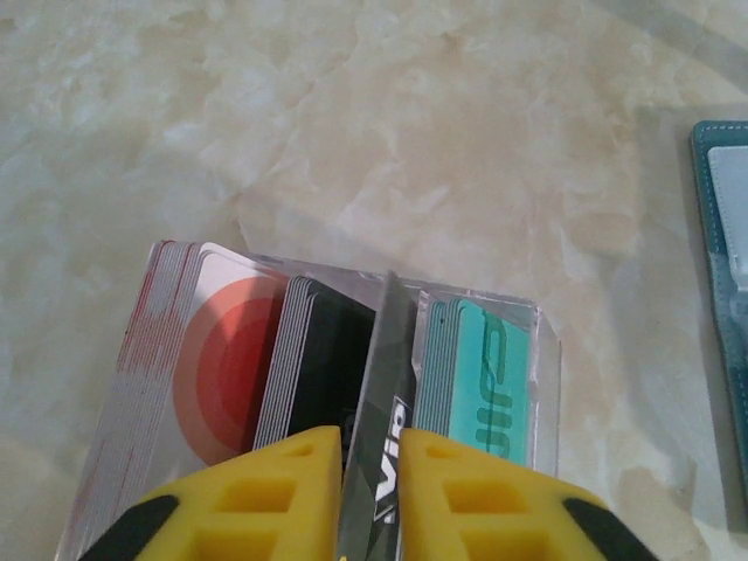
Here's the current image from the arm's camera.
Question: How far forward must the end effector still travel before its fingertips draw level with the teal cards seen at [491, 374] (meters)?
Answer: 0.041 m

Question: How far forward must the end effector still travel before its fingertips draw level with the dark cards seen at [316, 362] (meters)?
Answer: 0.029 m

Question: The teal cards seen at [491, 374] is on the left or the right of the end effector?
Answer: Right

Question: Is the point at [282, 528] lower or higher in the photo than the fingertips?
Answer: Lower

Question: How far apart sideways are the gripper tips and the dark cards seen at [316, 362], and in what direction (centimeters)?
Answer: Left 1.4 cm

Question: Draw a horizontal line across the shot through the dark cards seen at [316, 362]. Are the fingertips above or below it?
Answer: Below

